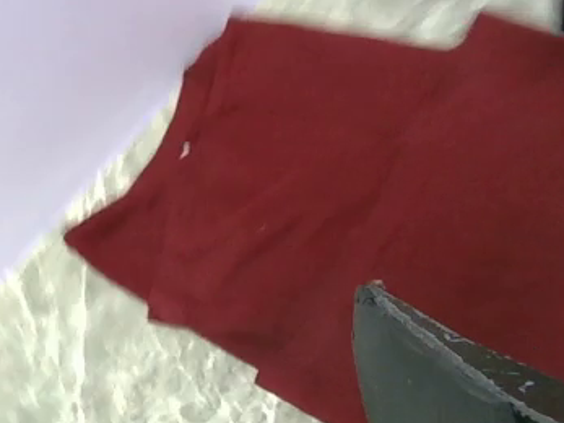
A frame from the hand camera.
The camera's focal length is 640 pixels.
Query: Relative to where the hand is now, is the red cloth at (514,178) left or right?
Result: right
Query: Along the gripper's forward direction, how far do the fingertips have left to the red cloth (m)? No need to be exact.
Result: 0.16 m
